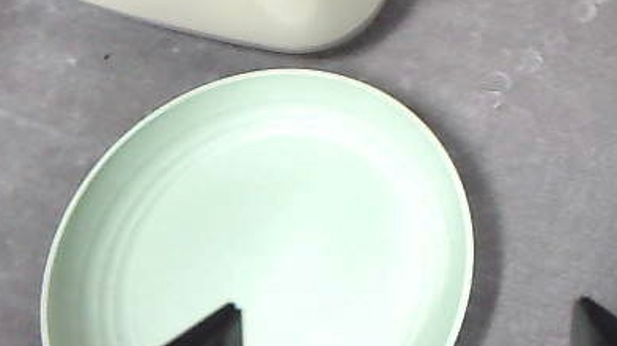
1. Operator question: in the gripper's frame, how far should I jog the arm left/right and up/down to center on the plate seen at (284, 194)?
2.5 inches to the left and 3.1 inches down
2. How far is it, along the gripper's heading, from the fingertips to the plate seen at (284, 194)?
about 8.9 inches
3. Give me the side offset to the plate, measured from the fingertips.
2.5 inches to the left
